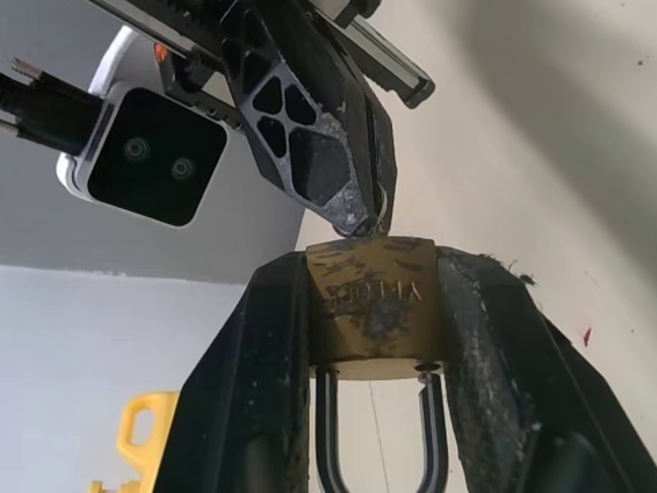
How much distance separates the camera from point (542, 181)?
0.212 meters

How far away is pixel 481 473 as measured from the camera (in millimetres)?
73

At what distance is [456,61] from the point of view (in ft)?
0.980

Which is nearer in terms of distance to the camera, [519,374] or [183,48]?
[519,374]

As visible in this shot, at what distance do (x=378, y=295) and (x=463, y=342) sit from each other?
1.6 cm

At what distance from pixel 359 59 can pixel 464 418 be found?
118 mm

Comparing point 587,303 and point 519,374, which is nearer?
point 519,374

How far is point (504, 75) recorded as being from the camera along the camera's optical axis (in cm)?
24.7

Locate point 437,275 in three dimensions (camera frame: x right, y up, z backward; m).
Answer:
(0.018, -0.005, -0.089)

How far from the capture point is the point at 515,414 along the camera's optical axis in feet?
0.203

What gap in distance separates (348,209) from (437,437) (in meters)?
0.044

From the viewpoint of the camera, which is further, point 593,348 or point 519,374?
point 593,348

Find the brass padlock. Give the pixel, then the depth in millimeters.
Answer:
(371,307), 86 millimeters

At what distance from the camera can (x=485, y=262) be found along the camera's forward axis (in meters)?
0.084

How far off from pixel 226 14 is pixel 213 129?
0.052 m

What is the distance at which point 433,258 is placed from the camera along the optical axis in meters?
0.090

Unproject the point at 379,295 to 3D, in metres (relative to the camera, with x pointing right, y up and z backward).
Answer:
(0.008, -0.008, -0.087)

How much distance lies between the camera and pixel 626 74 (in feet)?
0.548
